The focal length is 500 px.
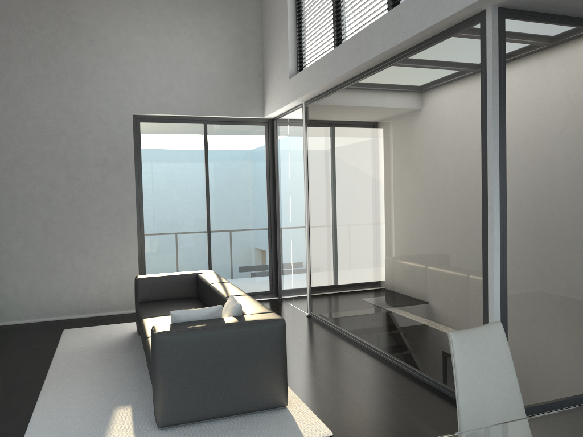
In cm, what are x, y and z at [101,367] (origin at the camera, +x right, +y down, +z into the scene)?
(-173, 136, 460)

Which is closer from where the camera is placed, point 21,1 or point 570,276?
point 570,276

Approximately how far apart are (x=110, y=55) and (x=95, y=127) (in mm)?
976

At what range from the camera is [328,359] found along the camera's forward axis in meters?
4.69

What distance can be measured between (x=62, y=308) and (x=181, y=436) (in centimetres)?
408

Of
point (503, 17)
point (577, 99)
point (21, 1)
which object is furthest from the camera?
point (21, 1)

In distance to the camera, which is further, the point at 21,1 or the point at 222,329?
the point at 21,1

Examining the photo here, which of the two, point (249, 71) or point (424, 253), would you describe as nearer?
point (424, 253)

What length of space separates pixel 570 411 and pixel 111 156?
20.3 ft

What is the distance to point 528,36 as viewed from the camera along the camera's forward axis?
10.9 feet

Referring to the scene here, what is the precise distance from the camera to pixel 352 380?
416 centimetres

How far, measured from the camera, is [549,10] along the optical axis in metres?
3.31

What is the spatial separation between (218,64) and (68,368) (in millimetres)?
4505

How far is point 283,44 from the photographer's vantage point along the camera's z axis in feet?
21.4

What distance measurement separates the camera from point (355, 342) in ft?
17.1

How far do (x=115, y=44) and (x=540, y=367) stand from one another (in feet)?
20.2

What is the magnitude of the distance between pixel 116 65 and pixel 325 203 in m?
3.44

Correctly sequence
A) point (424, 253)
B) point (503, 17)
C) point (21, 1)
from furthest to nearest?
point (21, 1), point (424, 253), point (503, 17)

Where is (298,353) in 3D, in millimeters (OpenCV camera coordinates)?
(64, 1313, 4901)

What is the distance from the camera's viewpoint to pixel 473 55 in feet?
11.1

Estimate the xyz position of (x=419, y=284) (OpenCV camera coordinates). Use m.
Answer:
(1.04, 0.53, 4.09)

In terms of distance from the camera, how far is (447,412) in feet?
11.5

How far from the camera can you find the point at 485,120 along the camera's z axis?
3293mm
